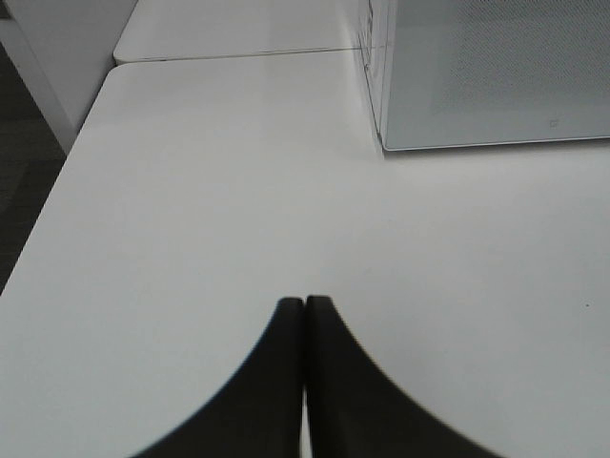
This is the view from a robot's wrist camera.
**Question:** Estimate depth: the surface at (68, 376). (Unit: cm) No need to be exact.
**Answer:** 39 cm

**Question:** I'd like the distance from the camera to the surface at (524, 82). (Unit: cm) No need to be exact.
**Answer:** 47 cm

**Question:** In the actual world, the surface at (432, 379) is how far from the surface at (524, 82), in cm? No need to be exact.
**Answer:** 30 cm

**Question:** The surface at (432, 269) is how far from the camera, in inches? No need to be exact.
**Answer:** 17 in

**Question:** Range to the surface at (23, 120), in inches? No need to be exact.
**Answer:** 83 in

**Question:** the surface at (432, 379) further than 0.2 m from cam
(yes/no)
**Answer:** yes

